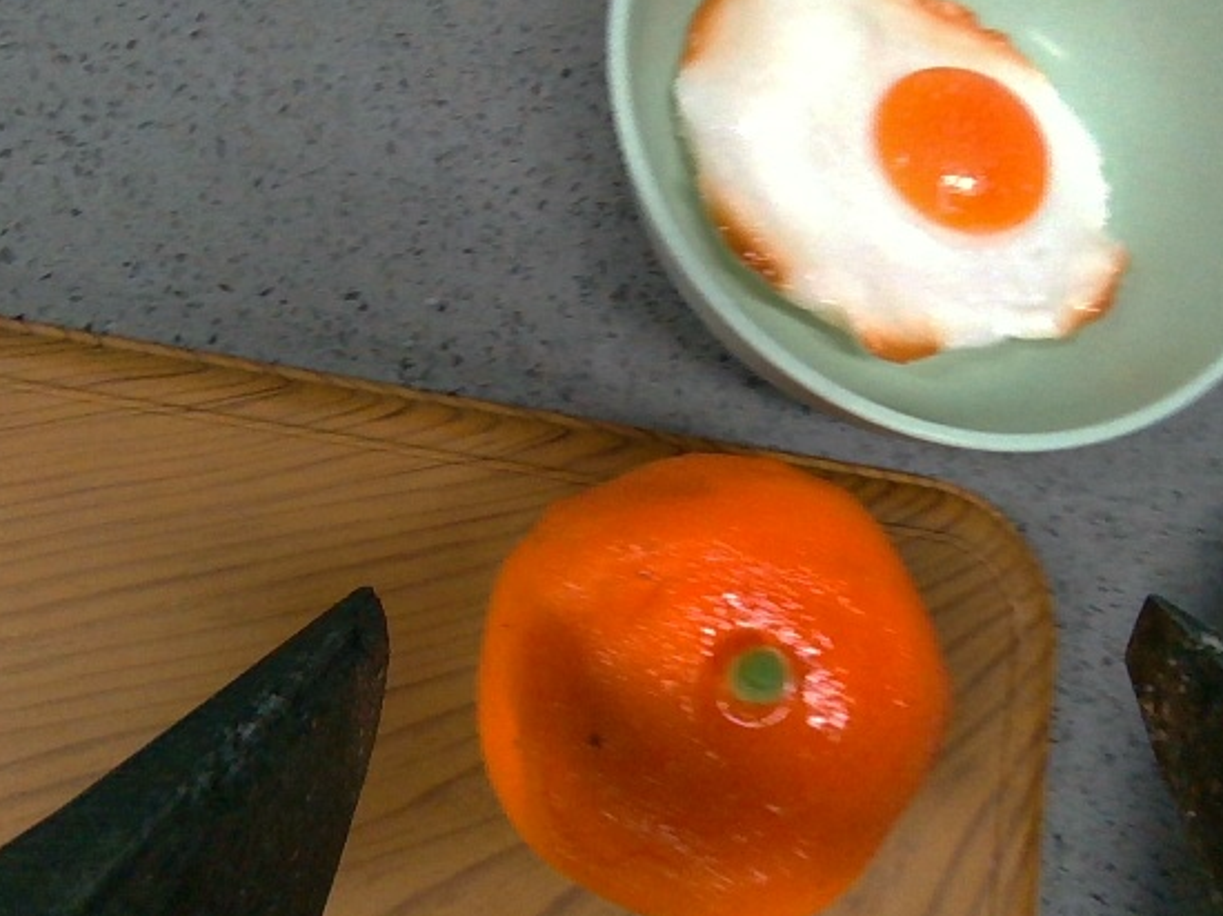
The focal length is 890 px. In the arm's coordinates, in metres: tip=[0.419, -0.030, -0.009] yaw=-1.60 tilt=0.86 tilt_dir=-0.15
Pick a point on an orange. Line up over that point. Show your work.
Orange: at (712, 685)
Going straight down, the gripper lands at: (733, 639)
Error right in the picture ≈ -0.003 m
Error up in the picture ≈ -0.006 m
Picture right, in the arm's axes = (cos(yaw), sin(yaw)) = (cos(-1.60), sin(-1.60)) = (-0.029, -1.000)
Picture up, in the arm's axes = (-sin(yaw), cos(yaw)) = (1.000, -0.029)
Move = error right × picture right + error up × picture up = -0.003 × (-0.029, -1.000) + (-0.006) × (1.000, -0.029) = (-0.006, 0.003) m
Target = tip + move = (0.419, -0.030) + (-0.006, 0.003) = (0.413, -0.027) m
Distance to move = √((-0.006)² + 0.003²) = 0.007 m
Lined up before the move (within 0.02 m)? 0.007 < 0.02, so yes
